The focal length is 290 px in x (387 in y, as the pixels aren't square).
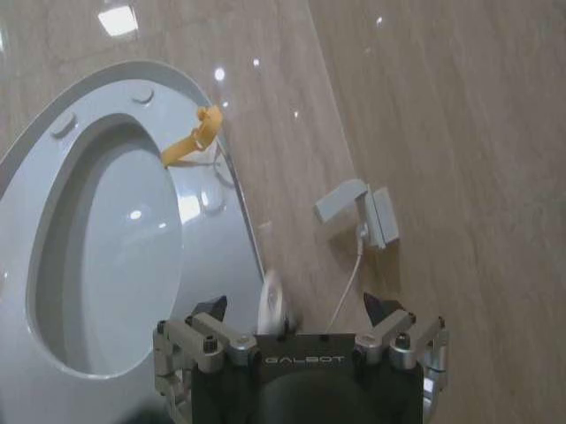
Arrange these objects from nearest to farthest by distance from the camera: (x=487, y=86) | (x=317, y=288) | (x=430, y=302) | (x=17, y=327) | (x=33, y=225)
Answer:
(x=487, y=86) → (x=17, y=327) → (x=33, y=225) → (x=430, y=302) → (x=317, y=288)

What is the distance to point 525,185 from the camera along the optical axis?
0.972 feet

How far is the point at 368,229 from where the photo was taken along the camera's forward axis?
638 mm

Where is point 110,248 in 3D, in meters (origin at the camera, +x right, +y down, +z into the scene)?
(-0.278, 0.036, 0.456)

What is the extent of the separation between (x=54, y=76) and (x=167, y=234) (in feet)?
2.10

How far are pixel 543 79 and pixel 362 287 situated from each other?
0.51m

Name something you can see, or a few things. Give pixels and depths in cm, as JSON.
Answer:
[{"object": "grey wall box", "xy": [384, 215], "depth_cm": 60.3}]

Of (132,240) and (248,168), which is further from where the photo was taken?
(248,168)

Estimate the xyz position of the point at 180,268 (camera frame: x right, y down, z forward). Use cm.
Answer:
(-12.8, 4.7, 35.4)

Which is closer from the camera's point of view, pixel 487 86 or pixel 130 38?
pixel 487 86

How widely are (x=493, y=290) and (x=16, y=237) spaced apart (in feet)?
2.16

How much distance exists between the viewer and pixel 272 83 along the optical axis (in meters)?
0.80

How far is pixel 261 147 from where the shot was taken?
779 mm

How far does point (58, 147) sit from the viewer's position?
0.46 metres

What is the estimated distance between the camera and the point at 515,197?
1.017 feet

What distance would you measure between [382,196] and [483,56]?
1.006 ft

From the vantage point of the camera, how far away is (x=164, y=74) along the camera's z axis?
0.52 m

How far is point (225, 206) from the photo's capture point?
0.37 m
